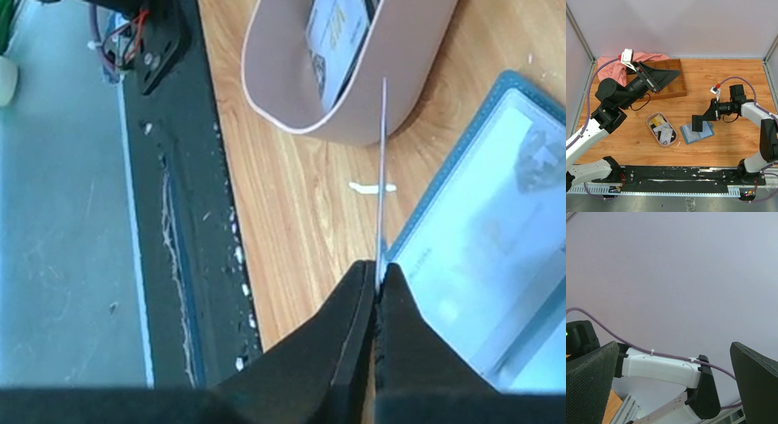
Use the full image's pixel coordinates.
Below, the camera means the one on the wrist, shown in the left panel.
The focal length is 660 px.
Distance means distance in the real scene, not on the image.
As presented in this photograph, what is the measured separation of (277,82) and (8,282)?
1.779 ft

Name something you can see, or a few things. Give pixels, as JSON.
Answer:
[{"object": "thin card", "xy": [382, 172]}]

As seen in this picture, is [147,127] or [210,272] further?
[147,127]

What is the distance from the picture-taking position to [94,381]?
549 mm

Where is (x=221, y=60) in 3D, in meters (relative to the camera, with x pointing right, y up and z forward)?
(-0.040, 0.104, 0.464)

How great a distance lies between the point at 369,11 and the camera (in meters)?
0.270

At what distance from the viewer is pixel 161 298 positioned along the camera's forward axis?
0.473 metres

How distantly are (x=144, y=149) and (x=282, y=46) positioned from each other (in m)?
0.211

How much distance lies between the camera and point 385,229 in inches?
11.78

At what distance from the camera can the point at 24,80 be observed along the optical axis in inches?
35.22

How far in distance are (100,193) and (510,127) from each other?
1.443 feet

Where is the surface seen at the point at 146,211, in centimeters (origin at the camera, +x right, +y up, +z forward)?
(-9.7, 0.1, 51.6)

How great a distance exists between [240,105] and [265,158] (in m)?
0.053

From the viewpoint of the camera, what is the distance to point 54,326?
25.32 inches

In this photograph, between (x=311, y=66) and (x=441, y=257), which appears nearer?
(x=441, y=257)

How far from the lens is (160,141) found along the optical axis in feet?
1.691

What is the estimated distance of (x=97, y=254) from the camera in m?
0.587
